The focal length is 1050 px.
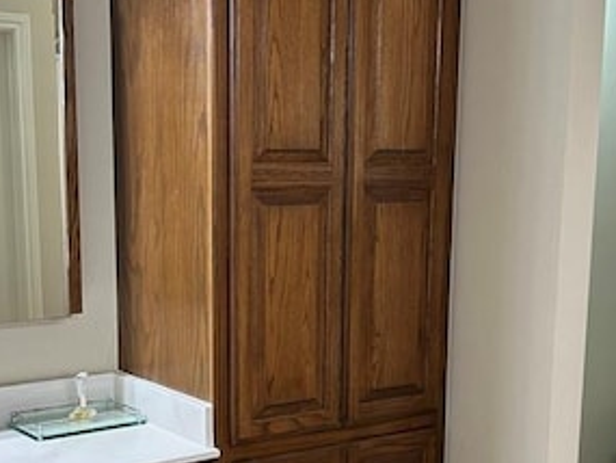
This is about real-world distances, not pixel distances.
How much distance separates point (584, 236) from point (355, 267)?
0.56 meters

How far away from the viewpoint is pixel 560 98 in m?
2.48

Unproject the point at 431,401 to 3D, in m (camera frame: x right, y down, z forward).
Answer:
(0.33, 0.45, 2.77)

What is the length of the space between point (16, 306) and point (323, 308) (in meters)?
0.76

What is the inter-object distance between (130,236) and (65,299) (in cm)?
23

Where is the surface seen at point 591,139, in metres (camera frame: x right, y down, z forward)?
(0.67, -0.21, 2.53)

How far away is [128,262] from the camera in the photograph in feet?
8.90

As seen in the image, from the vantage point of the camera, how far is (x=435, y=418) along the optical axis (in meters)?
2.78

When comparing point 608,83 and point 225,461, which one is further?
point 608,83

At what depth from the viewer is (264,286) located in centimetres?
246

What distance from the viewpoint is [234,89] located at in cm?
237

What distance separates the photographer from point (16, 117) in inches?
100

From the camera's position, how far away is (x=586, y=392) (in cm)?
402

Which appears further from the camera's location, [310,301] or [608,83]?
[608,83]

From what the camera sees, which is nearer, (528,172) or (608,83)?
(528,172)

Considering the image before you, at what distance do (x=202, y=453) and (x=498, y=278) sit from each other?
872 mm

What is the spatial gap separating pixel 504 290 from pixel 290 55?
791 mm

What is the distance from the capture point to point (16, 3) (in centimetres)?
252

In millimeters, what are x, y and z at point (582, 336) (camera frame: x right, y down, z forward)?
(677, 260, 2581)

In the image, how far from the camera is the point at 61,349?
105 inches

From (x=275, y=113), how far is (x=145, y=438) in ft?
2.72
